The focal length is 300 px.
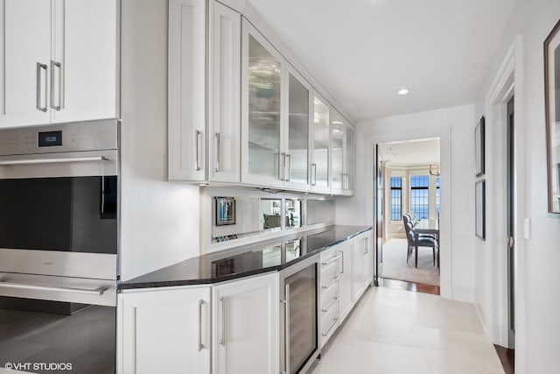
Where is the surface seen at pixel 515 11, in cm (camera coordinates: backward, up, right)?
(-184, 107, 144)

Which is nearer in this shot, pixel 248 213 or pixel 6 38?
pixel 6 38

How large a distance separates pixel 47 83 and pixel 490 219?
3.31 meters

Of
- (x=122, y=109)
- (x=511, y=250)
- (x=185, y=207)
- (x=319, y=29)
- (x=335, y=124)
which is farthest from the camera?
(x=335, y=124)

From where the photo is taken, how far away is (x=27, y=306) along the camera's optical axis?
1464 millimetres

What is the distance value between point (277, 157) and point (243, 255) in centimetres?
77

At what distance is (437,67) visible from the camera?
2.75 meters

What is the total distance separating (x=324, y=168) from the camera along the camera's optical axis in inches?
126

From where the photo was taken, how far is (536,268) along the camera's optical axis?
4.76 feet

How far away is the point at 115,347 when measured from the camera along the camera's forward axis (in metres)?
1.34

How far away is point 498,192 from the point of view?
8.50ft

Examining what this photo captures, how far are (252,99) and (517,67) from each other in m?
1.56

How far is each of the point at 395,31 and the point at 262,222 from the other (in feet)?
5.83

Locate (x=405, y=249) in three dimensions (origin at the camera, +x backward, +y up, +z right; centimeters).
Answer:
(-770, -159, 322)

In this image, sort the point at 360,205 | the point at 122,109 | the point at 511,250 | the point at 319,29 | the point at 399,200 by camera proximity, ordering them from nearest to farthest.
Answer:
the point at 122,109 < the point at 319,29 < the point at 511,250 < the point at 360,205 < the point at 399,200

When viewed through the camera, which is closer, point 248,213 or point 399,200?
point 248,213

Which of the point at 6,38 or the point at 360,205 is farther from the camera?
the point at 360,205

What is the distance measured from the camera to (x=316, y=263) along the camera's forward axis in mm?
2201

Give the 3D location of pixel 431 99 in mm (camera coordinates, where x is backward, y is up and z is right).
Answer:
(-3617, 1054, 1828)

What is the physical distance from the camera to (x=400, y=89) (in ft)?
10.8

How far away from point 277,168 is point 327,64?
3.67ft

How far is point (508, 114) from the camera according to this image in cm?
255

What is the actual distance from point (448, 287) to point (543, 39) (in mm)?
3360
